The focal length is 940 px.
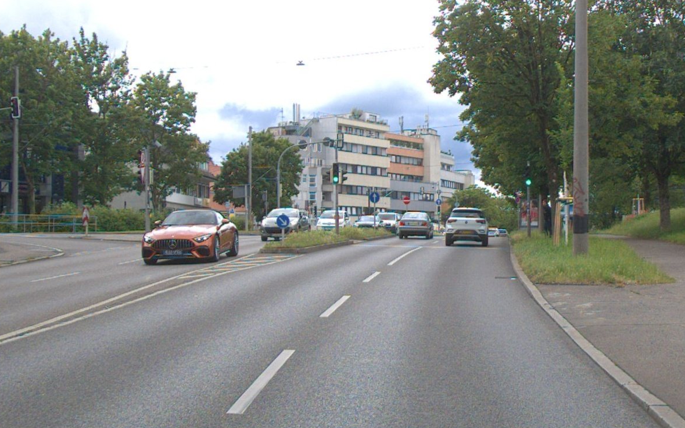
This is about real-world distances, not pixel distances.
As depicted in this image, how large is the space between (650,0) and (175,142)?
160 ft

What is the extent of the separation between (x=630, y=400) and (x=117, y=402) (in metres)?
4.01

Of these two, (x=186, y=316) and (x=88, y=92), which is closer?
(x=186, y=316)

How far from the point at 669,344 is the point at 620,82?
85.0ft

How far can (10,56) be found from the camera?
6604 cm

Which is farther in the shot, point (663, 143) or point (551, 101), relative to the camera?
point (663, 143)

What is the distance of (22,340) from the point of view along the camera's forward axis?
413 inches

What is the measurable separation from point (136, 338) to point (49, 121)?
57.8 m

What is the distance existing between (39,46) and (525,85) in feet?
148

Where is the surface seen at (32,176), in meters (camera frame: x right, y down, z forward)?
(-21.30, -2.47, 66.82)

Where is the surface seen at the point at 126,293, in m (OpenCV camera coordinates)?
(-3.58, 1.26, 15.98)

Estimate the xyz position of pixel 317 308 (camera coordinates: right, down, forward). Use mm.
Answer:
(-363, 1326, 13872)

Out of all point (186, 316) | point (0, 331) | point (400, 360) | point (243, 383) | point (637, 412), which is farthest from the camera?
point (186, 316)

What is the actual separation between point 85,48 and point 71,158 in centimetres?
796

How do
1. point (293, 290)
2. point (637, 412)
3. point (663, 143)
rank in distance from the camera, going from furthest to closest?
point (663, 143) > point (293, 290) > point (637, 412)

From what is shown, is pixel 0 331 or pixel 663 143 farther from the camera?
pixel 663 143

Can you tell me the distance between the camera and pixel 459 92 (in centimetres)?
3262

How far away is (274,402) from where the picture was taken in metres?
7.40

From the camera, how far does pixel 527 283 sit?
1843 centimetres

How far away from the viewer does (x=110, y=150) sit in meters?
74.2

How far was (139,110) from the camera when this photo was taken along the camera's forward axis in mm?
79045

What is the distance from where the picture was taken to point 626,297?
15.5m

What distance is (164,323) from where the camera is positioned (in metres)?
12.1
